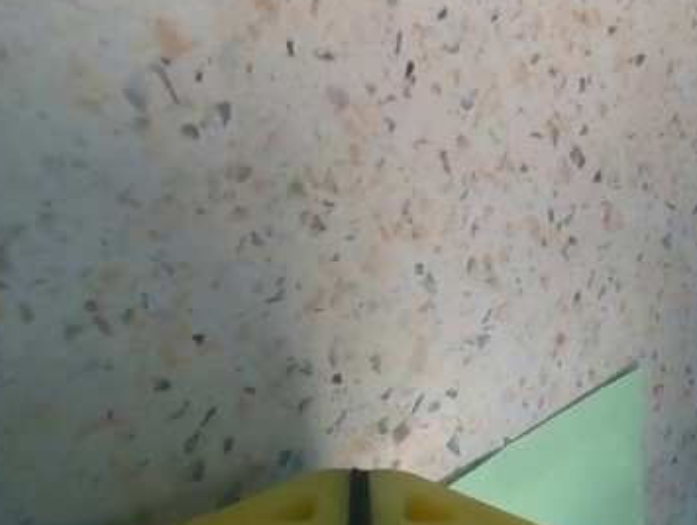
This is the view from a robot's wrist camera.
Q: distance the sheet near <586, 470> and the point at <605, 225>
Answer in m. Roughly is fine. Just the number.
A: 0.05
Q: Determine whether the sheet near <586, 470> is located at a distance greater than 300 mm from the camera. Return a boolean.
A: false
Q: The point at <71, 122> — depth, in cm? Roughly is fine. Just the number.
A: 7
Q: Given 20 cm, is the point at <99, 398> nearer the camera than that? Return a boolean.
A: true
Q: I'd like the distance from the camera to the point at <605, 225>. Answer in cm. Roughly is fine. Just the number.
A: 14
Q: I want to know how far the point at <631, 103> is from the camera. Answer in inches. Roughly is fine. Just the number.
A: 6
